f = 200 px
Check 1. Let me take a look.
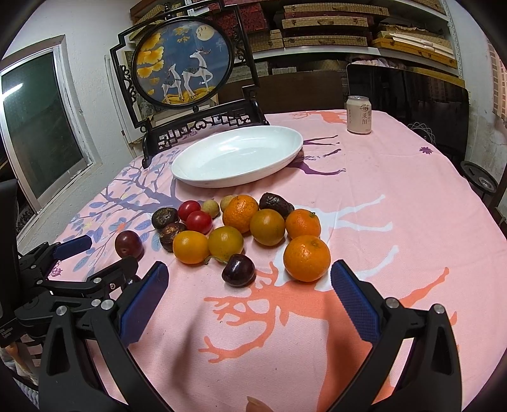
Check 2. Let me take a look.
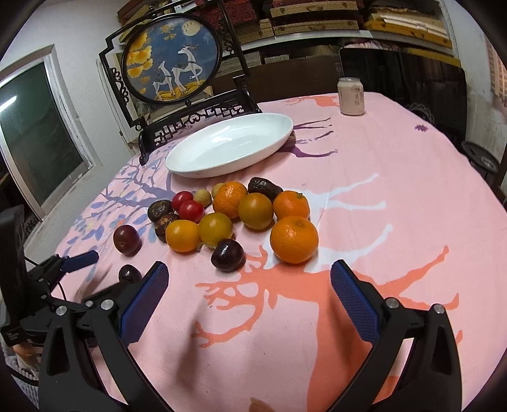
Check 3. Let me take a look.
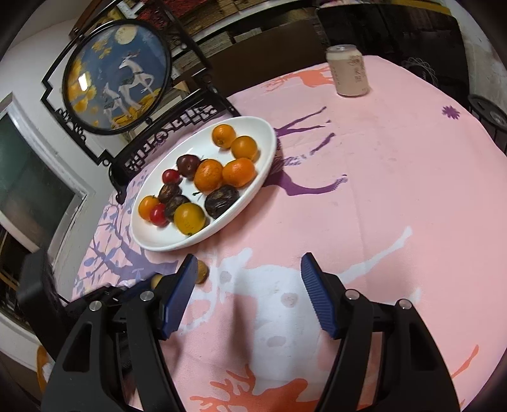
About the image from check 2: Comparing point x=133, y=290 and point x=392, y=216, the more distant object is point x=392, y=216.
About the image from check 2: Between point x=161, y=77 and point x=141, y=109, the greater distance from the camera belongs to point x=141, y=109.
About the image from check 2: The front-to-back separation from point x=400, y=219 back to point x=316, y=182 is 0.08 m.
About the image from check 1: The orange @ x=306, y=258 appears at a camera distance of 0.15 m.
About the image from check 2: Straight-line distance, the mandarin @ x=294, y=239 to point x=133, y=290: 0.12 m.
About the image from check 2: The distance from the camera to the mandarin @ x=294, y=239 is 0.15 m.
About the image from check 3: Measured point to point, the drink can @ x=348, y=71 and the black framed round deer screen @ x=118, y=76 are 0.49 m apart.
